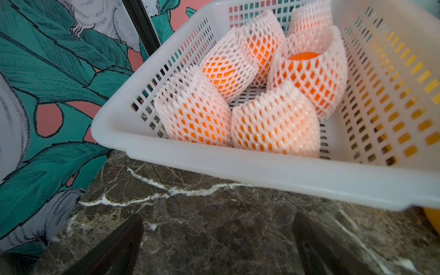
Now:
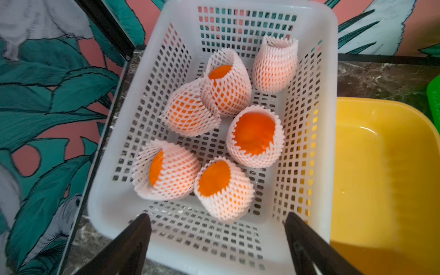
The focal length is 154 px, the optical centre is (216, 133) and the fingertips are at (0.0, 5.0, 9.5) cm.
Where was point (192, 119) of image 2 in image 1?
[226, 67]
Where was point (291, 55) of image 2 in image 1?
[329, 9]
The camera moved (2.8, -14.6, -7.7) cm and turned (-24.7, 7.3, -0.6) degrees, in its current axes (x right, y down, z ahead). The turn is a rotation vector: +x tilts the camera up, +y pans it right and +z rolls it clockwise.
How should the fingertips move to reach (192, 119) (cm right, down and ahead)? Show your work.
Same point in image 1: (226, 67)
Lens distortion: small
Without the rotation = (226, 67) rotated by (24.7, -7.3, 0.6) degrees = (207, -37)
Shift in y = -37 - 119 = -156 px
Pixels from centre = -37 - 133 = -170 px
Depth = (focal length · move down - pixels from centre · move ahead) / shift = (154 · (-14.6) - (-170) · (-7.7)) / (-156) = (-2248.4 - 1309) / (-156) = -3557.4 / (-156) = 22.8 cm
Right of the camera ≈ -3.4 cm
Down from the camera ≈ -1.9 cm
From the fingertips = (right, down, depth) - fingertips = (-3.4, -1.9, 22.8) - (0.0, 5.0, 9.5) = (-3.4, -6.9, 13.3) cm
Between the fingers? no
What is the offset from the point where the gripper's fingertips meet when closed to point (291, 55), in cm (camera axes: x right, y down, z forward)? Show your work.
Same point in image 1: (329, 9)
Lens distortion: small
Without the rotation = (329, 9) rotated by (24.7, -7.3, 0.6) degrees = (365, -139)
Shift in y = -139 - 55 = -194 px
Pixels from centre = -139 - 133 = -272 px
Depth = (focal length · move down - pixels from centre · move ahead) / shift = (154 · (-14.6) - (-272) · (-7.7)) / (-194) = (-2248.4 - 2094.4) / (-194) = -4342.8 / (-194) = 22.4 cm
Right of the camera ≈ 10.9 cm
Down from the camera ≈ -10.6 cm
From the fingertips = (right, down, depth) - fingertips = (10.9, -10.6, 22.4) - (0.0, 5.0, 9.5) = (10.9, -15.6, 12.9) cm
Between the fingers? no
